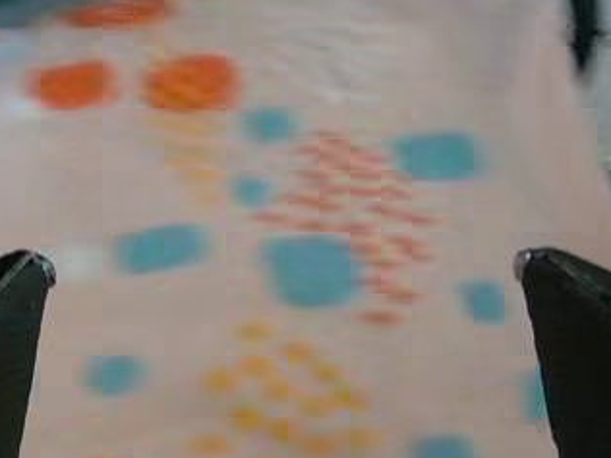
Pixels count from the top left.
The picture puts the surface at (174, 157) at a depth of 9.7 inches.
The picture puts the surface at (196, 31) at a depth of 11.1 inches.
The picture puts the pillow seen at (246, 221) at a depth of 9.4 inches.
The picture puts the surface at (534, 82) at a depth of 14.3 inches.
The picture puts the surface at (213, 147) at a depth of 10.0 inches.
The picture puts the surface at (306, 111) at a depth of 10.6 inches.
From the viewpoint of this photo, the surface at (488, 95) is 12.8 inches away.
